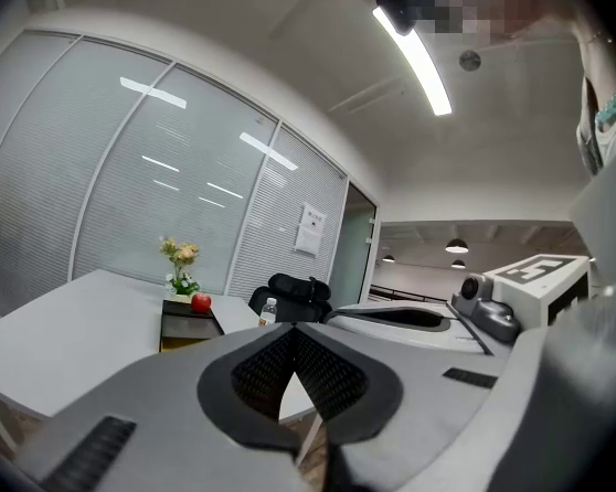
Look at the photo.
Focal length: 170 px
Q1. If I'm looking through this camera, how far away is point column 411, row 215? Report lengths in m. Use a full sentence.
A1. The image puts point column 411, row 215 at a depth of 2.39 meters.

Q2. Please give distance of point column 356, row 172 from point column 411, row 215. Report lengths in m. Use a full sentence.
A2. The direct distance between point column 356, row 172 and point column 411, row 215 works out to 1.11 meters.

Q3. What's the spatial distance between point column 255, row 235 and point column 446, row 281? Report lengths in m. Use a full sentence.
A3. The actual distance between point column 255, row 235 and point column 446, row 281 is close to 5.33 meters.

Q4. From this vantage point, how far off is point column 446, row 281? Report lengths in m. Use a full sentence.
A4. From the look of it, point column 446, row 281 is 4.07 meters from the camera.

